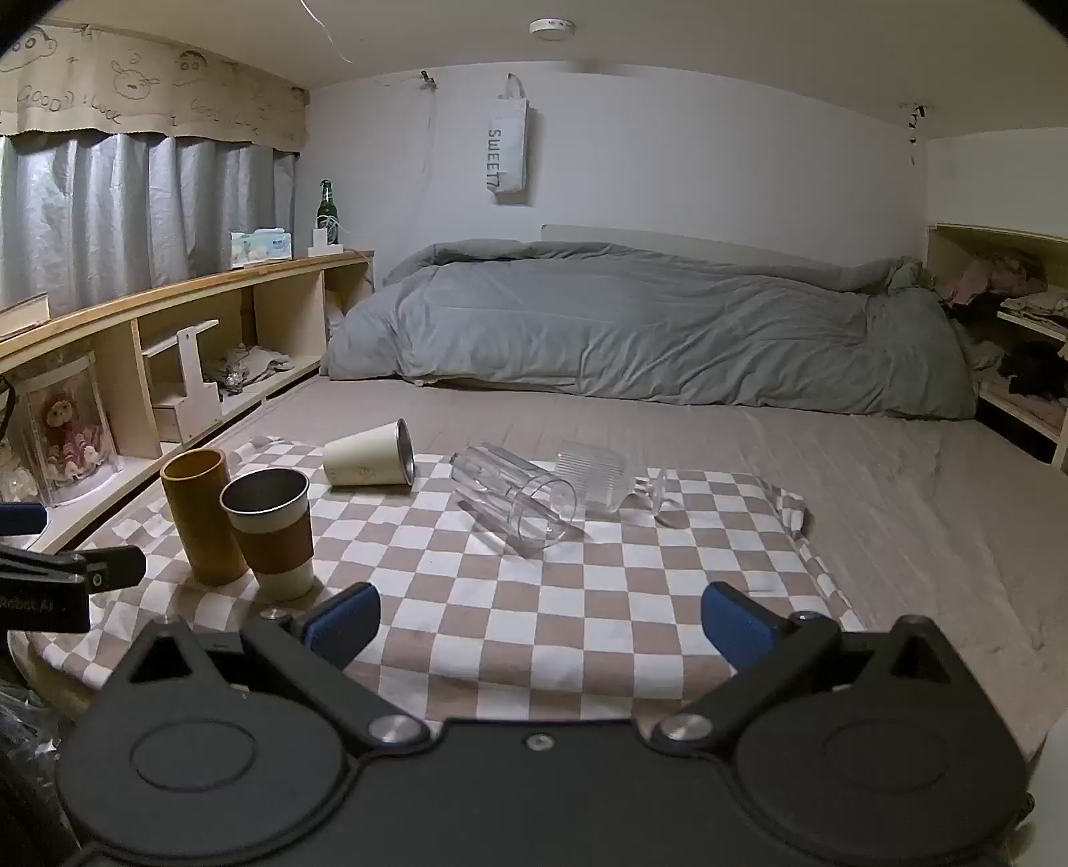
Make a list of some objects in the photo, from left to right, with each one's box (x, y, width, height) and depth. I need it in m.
1. checkered cloth: [31, 438, 830, 284], 0.411 m
2. brown bamboo cup: [161, 448, 87, 138], 0.369 m
3. cream tumbler cup: [219, 467, 95, 135], 0.361 m
4. tissue pack: [231, 228, 61, 40], 1.081 m
5. green glass bottle: [316, 179, 24, 66], 1.398 m
6. gray blanket: [322, 240, 653, 178], 1.221 m
7. cream tumbler cup: [323, 419, 92, 67], 0.577 m
8. white hanging bag: [487, 74, 42, 119], 1.280 m

